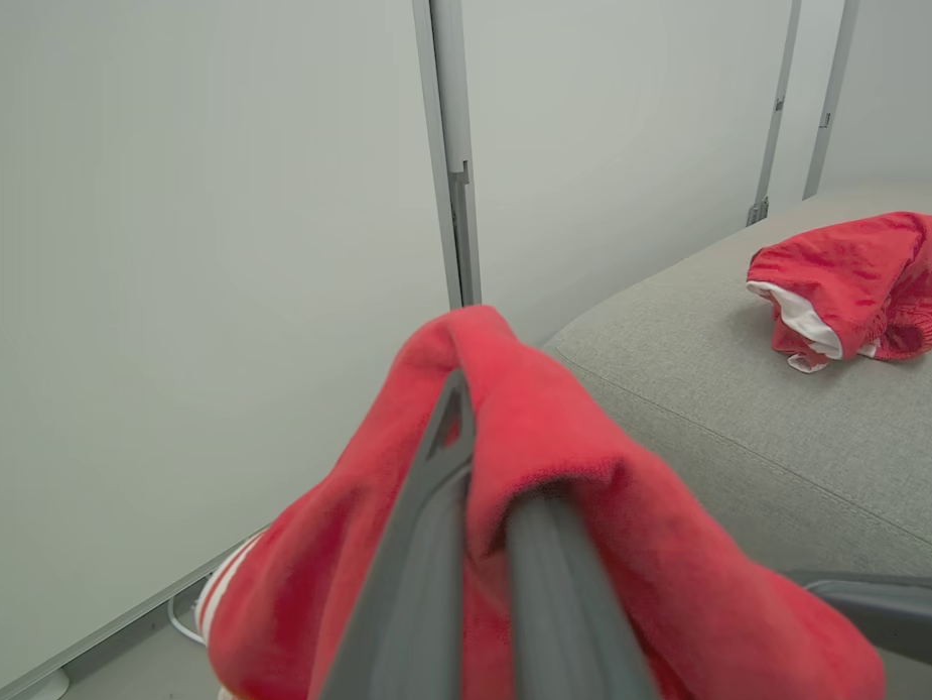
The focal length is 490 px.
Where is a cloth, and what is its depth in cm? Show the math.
Pixel: (860, 280)
Endpoints: (841, 224), (870, 356)
Size in the image = √((870 − 841)² + (356 − 224)²) = 135 px
True size ≈ 12.7 cm
Distance = focal length × true size ÷ size in the image = 490 × 12.7 ÷ 135 = 46.1 cm
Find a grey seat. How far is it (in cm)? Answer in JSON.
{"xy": [833, 460], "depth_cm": 37.8}
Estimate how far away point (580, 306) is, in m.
1.06
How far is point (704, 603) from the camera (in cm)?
7.7
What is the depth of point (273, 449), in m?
0.67
